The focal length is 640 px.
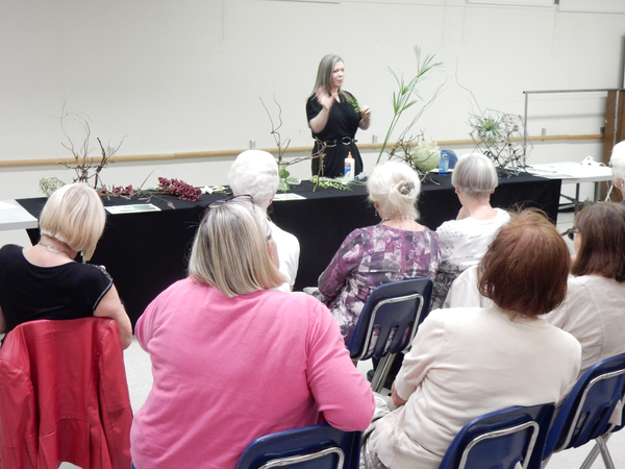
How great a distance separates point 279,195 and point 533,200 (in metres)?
1.98

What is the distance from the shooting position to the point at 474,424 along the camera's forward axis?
1.40m

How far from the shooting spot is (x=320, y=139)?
4660 millimetres

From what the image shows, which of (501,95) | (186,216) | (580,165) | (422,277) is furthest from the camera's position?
(501,95)

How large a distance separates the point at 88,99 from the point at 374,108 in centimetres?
270

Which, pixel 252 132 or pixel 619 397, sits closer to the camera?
pixel 619 397

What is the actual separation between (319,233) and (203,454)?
102 inches

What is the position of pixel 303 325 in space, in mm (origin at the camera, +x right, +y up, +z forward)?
(-19, -197, 1382)

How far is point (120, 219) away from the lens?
3309mm

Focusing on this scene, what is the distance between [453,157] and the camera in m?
4.86

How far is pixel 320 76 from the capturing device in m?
4.55

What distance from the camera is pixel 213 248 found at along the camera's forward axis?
146cm

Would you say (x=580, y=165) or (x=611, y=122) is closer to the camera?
(x=580, y=165)

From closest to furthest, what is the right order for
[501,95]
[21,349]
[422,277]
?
[21,349] → [422,277] → [501,95]

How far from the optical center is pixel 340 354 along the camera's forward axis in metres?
1.40

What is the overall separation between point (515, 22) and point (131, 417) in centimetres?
634

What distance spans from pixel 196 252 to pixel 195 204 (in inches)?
82.8

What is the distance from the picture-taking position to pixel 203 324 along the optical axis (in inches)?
55.6

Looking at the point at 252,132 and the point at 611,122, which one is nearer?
the point at 252,132

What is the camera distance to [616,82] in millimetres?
7680

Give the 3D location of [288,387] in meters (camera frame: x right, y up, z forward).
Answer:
(-0.05, -0.33, 1.38)

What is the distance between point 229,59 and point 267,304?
4.53 metres

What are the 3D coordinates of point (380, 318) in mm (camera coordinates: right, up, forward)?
(254, -313, 2381)
